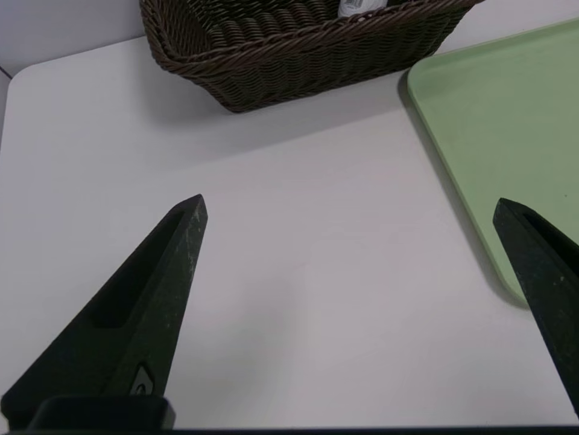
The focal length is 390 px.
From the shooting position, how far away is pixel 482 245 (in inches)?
12.03

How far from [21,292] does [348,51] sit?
357 millimetres

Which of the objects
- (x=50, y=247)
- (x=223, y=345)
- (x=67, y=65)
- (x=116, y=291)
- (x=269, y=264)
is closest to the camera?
(x=116, y=291)

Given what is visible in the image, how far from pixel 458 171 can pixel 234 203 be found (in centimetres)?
20.4

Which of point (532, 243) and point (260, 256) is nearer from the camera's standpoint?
point (532, 243)

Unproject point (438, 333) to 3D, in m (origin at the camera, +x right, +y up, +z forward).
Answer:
(0.111, -0.087, 0.282)

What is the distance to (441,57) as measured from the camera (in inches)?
15.10

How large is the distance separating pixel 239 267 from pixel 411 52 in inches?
10.36

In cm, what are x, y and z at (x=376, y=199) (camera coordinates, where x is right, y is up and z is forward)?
(7.7, 1.6, 34.0)

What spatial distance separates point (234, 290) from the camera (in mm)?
324

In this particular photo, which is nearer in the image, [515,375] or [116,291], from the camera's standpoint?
[116,291]

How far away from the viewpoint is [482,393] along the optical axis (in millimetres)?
259

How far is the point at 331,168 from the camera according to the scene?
1.186ft

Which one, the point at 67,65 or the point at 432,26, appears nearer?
the point at 432,26

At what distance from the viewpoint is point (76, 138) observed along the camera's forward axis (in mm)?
430

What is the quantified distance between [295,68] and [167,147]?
0.502 ft

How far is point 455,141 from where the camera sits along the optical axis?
0.350 meters

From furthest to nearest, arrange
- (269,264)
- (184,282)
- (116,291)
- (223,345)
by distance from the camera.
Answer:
(269,264), (223,345), (184,282), (116,291)

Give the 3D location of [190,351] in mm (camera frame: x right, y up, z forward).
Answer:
(-77, -104, 309)

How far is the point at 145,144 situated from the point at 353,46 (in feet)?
0.748

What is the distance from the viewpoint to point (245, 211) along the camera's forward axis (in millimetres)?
356

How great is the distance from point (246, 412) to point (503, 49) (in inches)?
16.49

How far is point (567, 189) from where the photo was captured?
12.25 inches
